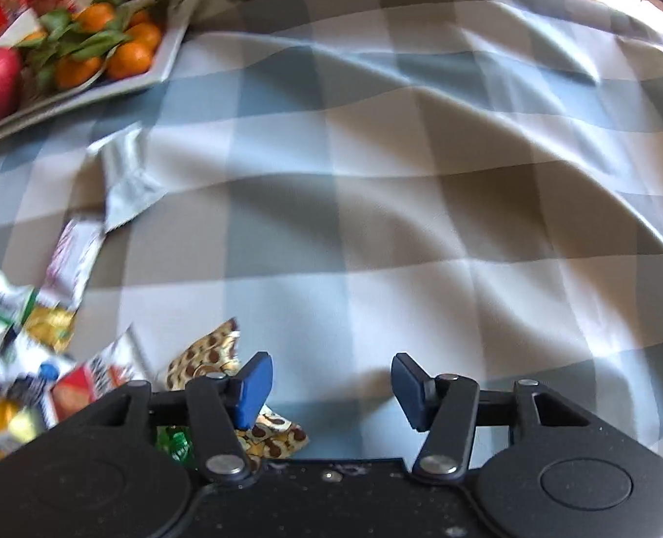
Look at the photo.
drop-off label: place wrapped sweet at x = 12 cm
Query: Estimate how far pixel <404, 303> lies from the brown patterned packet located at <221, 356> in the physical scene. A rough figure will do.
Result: Somewhere around 90 millimetres.
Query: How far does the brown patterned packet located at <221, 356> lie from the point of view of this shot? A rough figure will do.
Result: That's 140 millimetres.
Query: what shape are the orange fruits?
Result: They are round.
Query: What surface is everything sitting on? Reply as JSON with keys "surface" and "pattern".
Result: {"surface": "tablecloth", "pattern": "checked"}
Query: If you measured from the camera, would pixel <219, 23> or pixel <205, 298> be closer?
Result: Going with pixel <205, 298>.
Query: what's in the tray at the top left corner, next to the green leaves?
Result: They look like small orange citrus fruits, such as mandarins.
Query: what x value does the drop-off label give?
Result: The label gives x = 12 cm.
